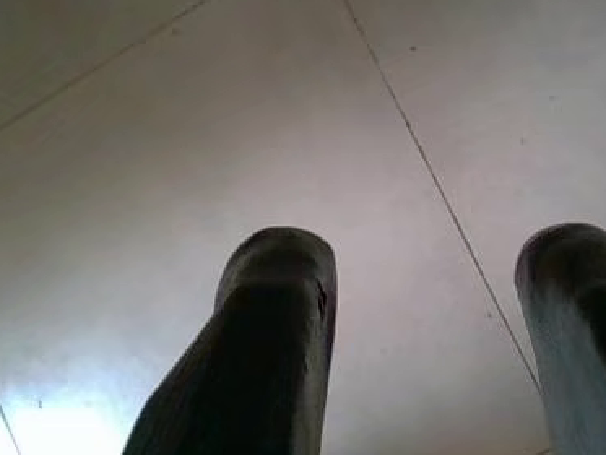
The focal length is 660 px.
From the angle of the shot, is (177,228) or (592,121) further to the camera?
(177,228)

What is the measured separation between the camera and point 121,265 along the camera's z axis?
748 mm

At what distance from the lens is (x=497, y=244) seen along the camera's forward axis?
24.52 inches

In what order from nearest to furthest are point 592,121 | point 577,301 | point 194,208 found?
point 577,301
point 592,121
point 194,208

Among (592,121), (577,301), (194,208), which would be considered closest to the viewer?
(577,301)

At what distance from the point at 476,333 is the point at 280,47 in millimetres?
347

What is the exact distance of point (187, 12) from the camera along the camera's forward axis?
2.344 feet

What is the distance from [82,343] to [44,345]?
0.158ft

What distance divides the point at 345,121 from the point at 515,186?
18.0 cm

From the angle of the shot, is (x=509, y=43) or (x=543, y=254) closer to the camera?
(x=543, y=254)

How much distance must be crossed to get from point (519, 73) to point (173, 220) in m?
0.385

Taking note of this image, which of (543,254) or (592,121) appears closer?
(543,254)

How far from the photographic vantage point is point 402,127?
2.124ft

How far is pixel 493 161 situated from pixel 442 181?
0.052 metres

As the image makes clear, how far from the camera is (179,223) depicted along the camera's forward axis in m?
0.722

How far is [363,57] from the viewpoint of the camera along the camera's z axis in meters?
0.656

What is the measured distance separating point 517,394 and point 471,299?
0.100 metres

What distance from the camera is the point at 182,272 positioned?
0.722 meters

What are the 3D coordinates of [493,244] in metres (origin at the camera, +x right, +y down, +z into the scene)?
(0.184, 0.017, 0.624)

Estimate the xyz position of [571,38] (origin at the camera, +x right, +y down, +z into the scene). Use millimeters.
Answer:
(251, -178, 594)

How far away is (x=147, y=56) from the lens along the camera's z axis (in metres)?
0.735

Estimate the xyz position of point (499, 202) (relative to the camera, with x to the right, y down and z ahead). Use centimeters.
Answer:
(18.9, -2.4, 62.1)

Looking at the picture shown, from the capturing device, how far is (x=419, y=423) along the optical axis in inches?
25.33
